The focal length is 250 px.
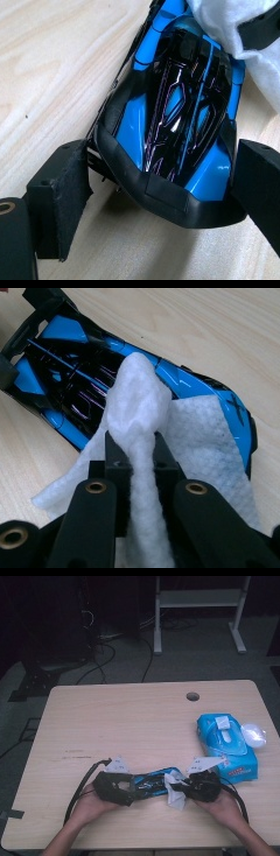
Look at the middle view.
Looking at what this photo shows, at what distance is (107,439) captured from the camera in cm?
9.0

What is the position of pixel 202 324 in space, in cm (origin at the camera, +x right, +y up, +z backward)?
(4.8, 8.1, -20.7)

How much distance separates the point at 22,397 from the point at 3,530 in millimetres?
108

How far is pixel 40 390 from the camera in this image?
0.14 meters

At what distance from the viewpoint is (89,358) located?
0.478ft

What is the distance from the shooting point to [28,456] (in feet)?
0.48

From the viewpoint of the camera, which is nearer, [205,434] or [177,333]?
[205,434]

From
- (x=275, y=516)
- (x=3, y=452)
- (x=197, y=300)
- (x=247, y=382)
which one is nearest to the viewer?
(x=275, y=516)

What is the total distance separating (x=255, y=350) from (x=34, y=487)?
0.567 ft

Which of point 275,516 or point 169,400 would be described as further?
point 275,516

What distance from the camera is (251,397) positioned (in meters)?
0.17

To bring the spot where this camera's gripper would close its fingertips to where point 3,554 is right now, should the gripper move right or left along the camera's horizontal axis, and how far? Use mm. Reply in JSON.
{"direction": "left", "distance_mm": 20}

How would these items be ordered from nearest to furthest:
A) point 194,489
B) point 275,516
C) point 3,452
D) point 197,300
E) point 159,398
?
1. point 194,489
2. point 159,398
3. point 275,516
4. point 3,452
5. point 197,300

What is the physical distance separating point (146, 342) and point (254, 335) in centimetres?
7.9

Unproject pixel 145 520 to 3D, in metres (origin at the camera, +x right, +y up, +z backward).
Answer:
(0.001, -0.025, -0.070)

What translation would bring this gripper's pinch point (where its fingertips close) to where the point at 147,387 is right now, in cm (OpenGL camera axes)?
(0.9, 2.1, 1.8)

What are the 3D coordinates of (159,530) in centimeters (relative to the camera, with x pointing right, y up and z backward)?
(0.5, -2.7, -6.9)

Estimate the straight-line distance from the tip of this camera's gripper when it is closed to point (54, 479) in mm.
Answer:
54

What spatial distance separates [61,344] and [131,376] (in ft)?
0.24

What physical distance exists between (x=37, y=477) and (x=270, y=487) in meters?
0.12

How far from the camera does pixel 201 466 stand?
0.10m

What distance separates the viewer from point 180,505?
0.06m

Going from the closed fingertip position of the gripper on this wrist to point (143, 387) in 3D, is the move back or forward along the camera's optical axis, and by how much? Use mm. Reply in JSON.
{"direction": "back", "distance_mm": 18}

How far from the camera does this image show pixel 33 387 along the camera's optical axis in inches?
5.59

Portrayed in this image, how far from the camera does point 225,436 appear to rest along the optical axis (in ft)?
0.33

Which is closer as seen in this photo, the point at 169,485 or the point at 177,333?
the point at 169,485
